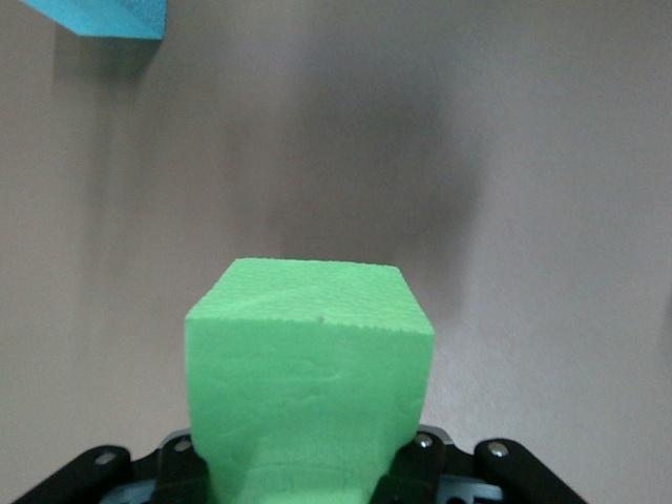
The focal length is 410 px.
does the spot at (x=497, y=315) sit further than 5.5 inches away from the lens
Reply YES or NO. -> YES.
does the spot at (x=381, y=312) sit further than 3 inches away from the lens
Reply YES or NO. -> YES.
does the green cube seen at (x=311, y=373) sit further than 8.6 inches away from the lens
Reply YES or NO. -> NO.
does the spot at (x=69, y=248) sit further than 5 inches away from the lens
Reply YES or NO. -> YES.
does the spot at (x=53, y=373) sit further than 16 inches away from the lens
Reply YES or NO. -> NO.
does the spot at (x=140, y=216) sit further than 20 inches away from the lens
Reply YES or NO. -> NO.
